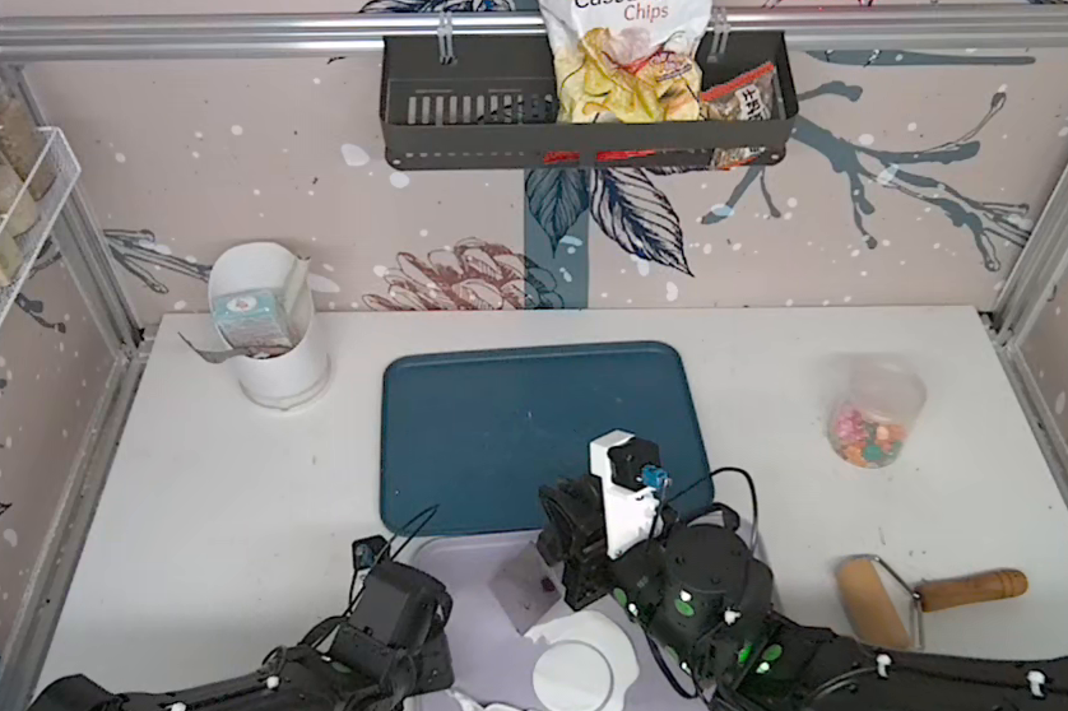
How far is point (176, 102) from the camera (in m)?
1.037
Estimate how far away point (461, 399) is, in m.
1.148
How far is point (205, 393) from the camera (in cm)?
116.7
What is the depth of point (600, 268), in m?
1.225
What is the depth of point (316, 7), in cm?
95.5
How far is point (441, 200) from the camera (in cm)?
114.9
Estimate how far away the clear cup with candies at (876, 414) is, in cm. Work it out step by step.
Physical span ≈ 12.9 cm
Edges: (876, 359), (876, 468)
Span in pixels = 468 - 359 = 109 px
Focal length ≈ 930 px
Distance from the camera = focal length × physical span / span in pixels = 930 × 12.9 / 109 = 110.1 cm
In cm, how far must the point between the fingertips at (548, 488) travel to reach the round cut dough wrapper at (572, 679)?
23.0
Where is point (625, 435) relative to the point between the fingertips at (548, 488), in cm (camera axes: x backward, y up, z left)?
10.0, 5.0, -5.5
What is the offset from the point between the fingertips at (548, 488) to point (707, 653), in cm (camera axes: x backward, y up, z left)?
14.7, -10.2, -10.8
